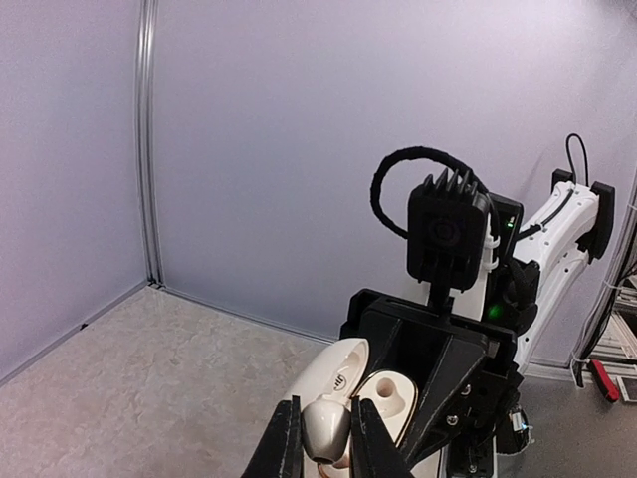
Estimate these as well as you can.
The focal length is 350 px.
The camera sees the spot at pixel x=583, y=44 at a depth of 40.3 cm.
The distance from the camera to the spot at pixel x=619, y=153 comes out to 43.9 cm.
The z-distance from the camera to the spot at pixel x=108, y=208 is 67.8 cm.
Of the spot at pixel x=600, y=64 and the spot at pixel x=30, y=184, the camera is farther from the spot at pixel x=30, y=184.
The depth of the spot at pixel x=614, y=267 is 49.0 cm.
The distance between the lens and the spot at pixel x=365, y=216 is 63.4 cm.
